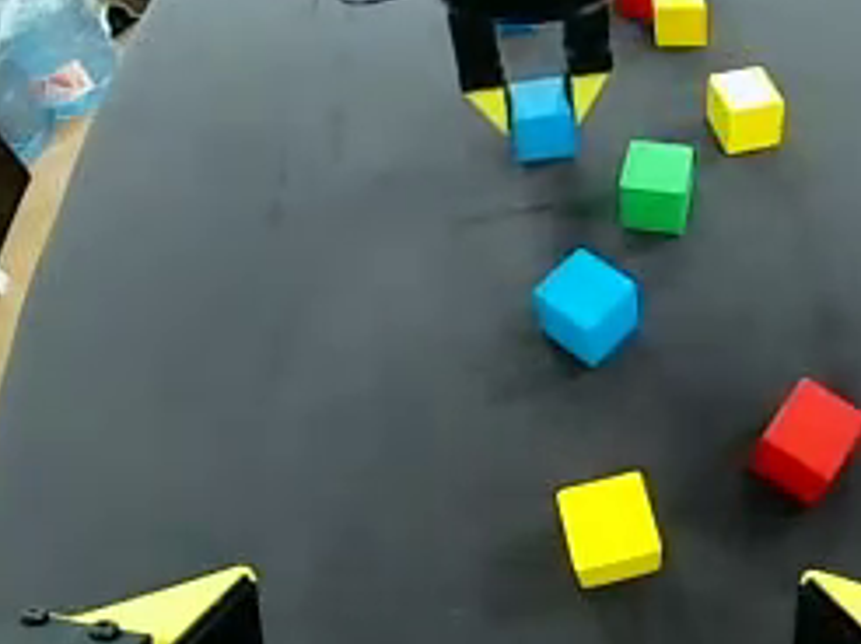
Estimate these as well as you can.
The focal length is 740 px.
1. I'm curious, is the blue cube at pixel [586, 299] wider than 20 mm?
yes
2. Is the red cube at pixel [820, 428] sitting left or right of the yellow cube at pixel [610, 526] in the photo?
right
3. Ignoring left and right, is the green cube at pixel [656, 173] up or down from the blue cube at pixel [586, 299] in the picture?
up
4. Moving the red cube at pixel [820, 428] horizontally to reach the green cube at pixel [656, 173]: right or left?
left
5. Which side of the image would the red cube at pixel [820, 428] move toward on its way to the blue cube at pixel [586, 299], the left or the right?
left
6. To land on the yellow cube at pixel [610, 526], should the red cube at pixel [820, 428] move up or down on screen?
down
